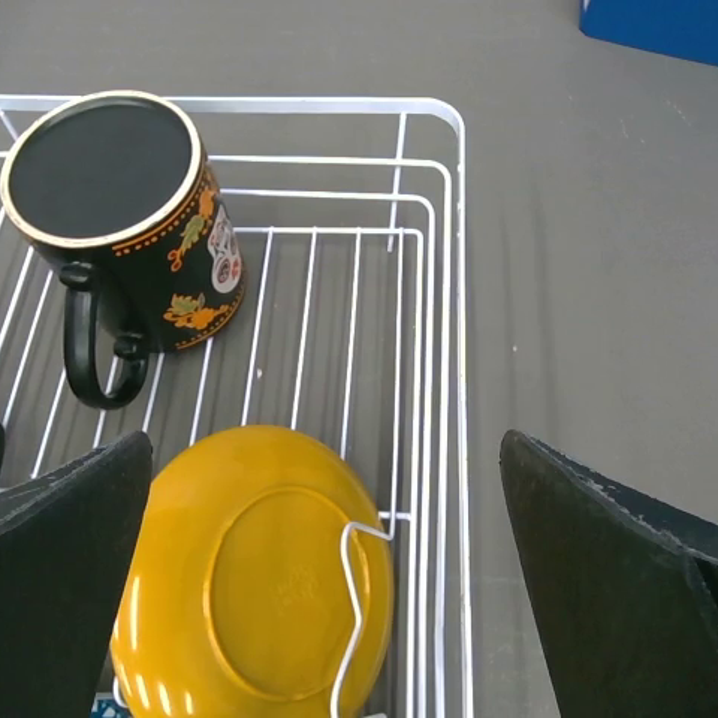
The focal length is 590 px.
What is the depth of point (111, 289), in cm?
29.7
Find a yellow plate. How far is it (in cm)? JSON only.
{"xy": [235, 624], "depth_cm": 23.0}
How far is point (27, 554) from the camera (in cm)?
8.9
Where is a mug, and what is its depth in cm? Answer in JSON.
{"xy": [108, 183], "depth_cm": 28.6}
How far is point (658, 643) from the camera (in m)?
0.078
